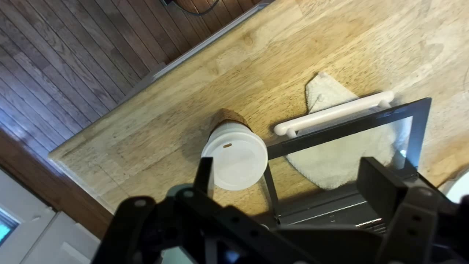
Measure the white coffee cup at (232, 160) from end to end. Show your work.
Real span ~ 8.7 cm
Opposite edges: (220, 186), (249, 129)
Span in pixels = sqrt((249 - 220)**2 + (186 - 129)**2) = 64 px
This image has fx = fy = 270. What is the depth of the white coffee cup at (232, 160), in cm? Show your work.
Distance from the camera = focal length * real span / span in pixels = 270 * 8.7 / 64 = 36.7 cm
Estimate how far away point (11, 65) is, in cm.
127.3
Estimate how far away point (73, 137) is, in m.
0.445
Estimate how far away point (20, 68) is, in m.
1.281
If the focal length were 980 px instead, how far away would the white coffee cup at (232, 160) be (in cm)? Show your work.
Distance from the camera = focal length * real span / span in pixels = 980 * 8.7 / 64 = 133.2 cm
